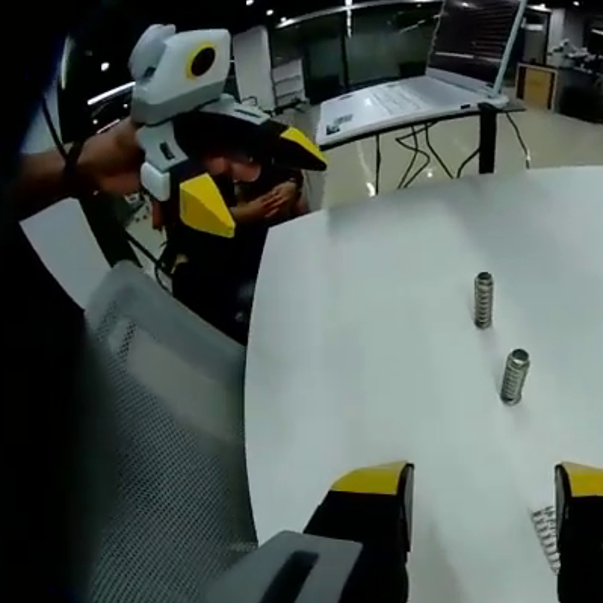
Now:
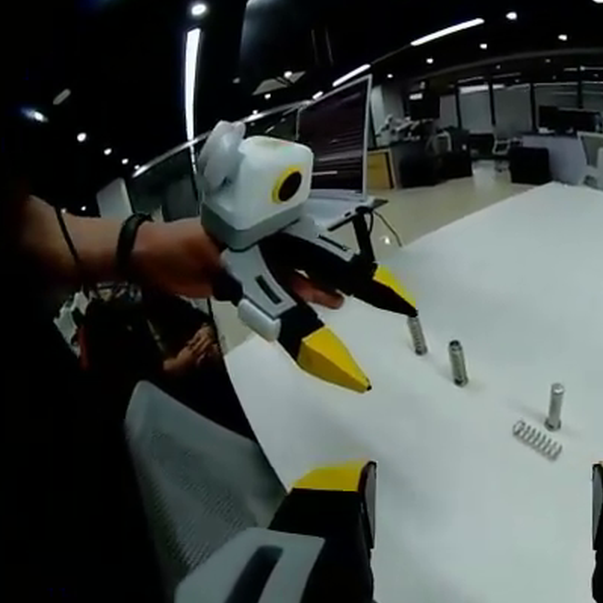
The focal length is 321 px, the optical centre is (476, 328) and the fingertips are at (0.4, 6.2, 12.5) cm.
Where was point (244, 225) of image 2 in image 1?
[156, 101]
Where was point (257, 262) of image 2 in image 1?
[167, 133]
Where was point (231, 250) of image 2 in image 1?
[147, 126]
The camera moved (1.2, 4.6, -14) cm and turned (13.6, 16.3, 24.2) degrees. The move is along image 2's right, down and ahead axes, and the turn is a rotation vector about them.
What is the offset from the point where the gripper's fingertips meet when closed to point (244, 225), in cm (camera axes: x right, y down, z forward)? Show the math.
Match in image 1: (156, 101)
Lens distortion: too large to triangulate
Depth: about 15.1 cm
Right of the camera: about -14.2 cm
Down from the camera: about -6.3 cm
From the fingertips = (right, down, depth) - fingertips = (-14.2, -6.3, 15.1) - (0.4, 6.2, 12.5) = (-14.6, -12.5, 2.6) cm
If I closed now, would that point be between the fingertips? no
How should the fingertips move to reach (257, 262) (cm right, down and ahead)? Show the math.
Match in image 1: (167, 133)
Lens distortion: too large to triangulate
Depth: about 17.2 cm
Right of the camera: about -14.4 cm
Down from the camera: about -4.4 cm
From the fingertips = (right, down, depth) - fingertips = (-14.4, -4.4, 17.2) - (0.4, 6.2, 12.5) = (-14.8, -10.6, 4.7) cm
If I closed now, would that point be between the fingertips? no
